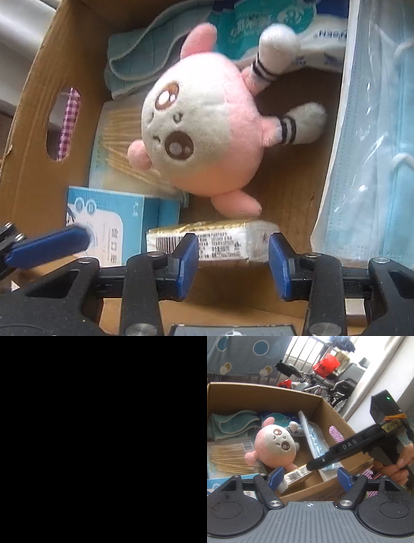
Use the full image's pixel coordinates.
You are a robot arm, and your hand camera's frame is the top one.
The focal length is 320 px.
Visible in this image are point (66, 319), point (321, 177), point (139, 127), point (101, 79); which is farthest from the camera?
point (101, 79)

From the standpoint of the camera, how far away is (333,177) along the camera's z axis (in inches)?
6.34

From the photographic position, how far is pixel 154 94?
200mm

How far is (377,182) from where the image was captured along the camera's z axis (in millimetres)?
154

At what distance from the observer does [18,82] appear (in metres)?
0.98

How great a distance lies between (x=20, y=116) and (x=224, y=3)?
207 millimetres

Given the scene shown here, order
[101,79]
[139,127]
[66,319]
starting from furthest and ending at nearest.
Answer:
[101,79], [139,127], [66,319]

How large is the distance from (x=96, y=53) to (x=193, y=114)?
0.621 feet

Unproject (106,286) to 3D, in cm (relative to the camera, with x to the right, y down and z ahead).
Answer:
(-3.2, 3.7, 9.1)

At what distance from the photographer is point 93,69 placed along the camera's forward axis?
303mm

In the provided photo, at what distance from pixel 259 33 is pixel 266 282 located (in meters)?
0.17

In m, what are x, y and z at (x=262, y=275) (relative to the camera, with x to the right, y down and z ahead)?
(0.037, 0.073, 0.204)

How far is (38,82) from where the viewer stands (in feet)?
0.86

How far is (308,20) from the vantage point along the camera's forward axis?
7.55 inches

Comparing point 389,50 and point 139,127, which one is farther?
point 139,127

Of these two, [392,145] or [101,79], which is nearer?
[392,145]

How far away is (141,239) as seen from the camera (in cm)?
23.8

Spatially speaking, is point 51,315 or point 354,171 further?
point 354,171

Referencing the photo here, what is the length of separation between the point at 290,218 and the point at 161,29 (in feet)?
0.69

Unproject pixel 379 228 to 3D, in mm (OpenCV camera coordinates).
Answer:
(92, 33, 151)

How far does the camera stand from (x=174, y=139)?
186 mm

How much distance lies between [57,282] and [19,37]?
106.8 centimetres

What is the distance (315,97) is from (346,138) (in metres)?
0.07
